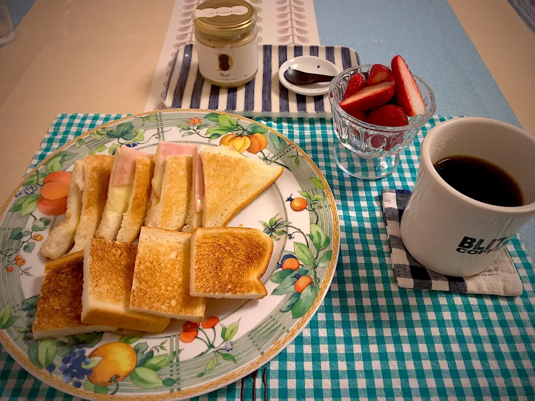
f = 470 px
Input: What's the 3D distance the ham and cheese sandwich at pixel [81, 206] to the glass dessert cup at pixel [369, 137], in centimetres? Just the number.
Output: 24.2
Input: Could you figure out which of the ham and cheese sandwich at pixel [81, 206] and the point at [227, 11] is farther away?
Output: point at [227, 11]
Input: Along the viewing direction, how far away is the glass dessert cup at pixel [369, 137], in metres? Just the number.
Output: 0.387
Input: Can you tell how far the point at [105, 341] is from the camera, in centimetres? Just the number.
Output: 31.2
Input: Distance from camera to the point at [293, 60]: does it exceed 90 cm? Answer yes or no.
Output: no
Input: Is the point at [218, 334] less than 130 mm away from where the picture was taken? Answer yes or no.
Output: no
